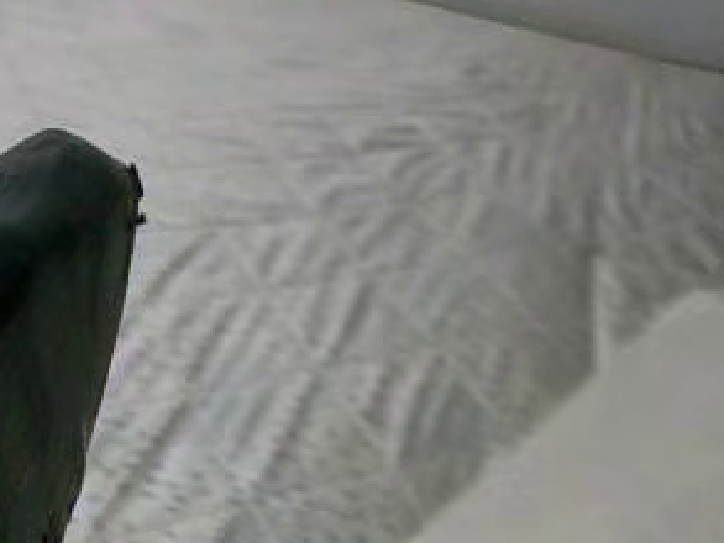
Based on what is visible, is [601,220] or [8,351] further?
[601,220]

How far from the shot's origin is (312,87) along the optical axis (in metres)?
1.029

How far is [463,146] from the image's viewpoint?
0.966m

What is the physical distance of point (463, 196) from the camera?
0.887m

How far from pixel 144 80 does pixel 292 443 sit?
0.500 m

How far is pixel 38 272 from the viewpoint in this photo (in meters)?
0.074

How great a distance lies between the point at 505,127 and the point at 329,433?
0.484 meters

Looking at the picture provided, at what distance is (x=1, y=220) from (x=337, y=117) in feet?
2.999

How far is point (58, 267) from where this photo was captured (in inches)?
3.05

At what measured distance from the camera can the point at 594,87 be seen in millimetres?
1129

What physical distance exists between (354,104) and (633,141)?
0.959 feet

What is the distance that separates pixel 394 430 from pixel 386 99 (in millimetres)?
473

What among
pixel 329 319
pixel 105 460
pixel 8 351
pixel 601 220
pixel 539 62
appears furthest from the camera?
pixel 539 62

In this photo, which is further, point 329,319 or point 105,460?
point 329,319

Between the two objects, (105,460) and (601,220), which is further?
(601,220)

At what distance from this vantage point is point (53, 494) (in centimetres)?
8.5

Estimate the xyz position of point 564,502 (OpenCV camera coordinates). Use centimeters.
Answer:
(9.0, 10.1, 45.7)

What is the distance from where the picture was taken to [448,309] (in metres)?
0.750

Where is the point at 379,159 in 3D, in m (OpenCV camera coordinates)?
(0.017, -0.104, 0.919)

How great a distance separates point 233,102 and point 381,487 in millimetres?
490

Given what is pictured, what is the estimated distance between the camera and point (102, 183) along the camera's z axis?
3.58 inches

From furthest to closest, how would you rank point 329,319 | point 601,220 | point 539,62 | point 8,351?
point 539,62 → point 601,220 → point 329,319 → point 8,351

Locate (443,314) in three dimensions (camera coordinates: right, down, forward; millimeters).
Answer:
(61, 30, 747)
